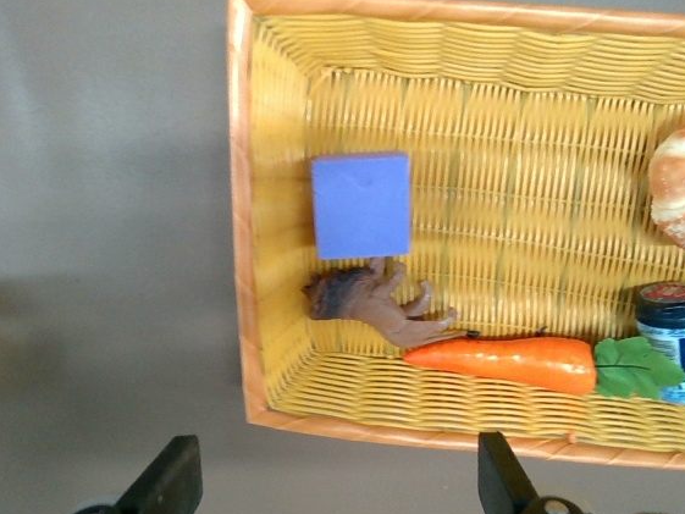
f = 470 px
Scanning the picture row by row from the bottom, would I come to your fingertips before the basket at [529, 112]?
yes

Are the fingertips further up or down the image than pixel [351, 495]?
up

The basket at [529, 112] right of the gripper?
yes

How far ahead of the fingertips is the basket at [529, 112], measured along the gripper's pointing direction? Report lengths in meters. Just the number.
0.184

